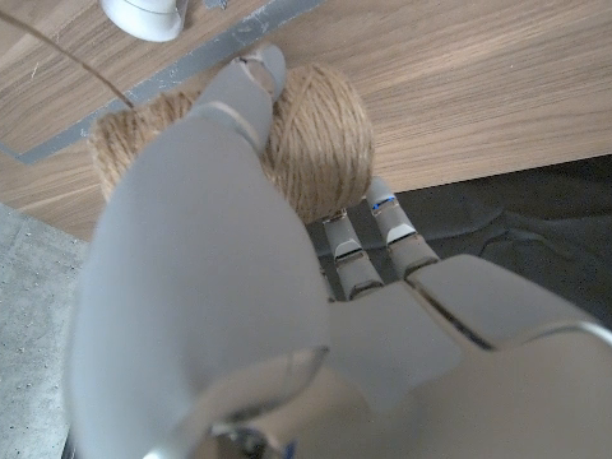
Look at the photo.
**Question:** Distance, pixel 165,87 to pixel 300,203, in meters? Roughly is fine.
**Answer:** 0.26 meters

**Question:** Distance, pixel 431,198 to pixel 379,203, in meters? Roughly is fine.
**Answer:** 0.29 meters

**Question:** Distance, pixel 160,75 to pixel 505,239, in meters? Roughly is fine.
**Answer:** 0.41 meters

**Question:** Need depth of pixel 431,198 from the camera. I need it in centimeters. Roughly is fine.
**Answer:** 40 centimeters

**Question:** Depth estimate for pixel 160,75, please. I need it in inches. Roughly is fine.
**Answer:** 11 inches

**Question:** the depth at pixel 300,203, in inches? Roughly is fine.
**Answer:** 5 inches

